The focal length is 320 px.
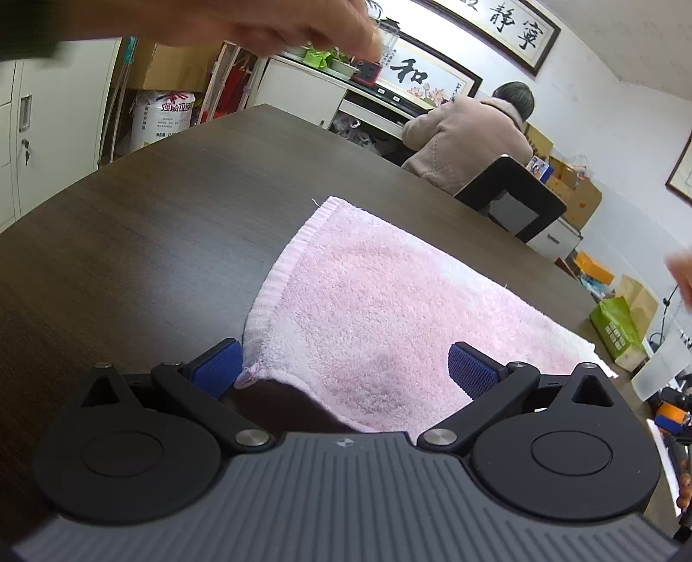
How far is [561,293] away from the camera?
1.821ft

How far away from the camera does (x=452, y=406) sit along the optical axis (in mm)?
188

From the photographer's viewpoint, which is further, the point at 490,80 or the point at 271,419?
the point at 490,80

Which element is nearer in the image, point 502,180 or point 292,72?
point 502,180

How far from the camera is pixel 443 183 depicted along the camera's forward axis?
1162 millimetres

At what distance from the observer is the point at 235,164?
32.1 cm

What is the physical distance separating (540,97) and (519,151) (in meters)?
1.28

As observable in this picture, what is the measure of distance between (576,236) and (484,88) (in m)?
1.17

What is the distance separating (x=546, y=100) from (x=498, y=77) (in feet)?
1.39

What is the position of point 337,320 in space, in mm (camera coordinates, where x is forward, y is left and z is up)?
(203, 7, -35)

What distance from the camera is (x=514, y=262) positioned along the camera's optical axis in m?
0.53

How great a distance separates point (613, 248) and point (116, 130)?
2614 mm

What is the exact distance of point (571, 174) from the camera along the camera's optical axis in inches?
65.86

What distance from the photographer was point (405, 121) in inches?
60.11

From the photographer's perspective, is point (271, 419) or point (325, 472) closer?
point (325, 472)

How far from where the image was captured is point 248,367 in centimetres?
14.3

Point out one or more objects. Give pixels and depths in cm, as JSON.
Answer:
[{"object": "dark wooden table", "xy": [151, 225], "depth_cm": 19.3}]

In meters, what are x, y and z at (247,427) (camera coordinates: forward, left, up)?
(0.064, 0.023, -0.037)
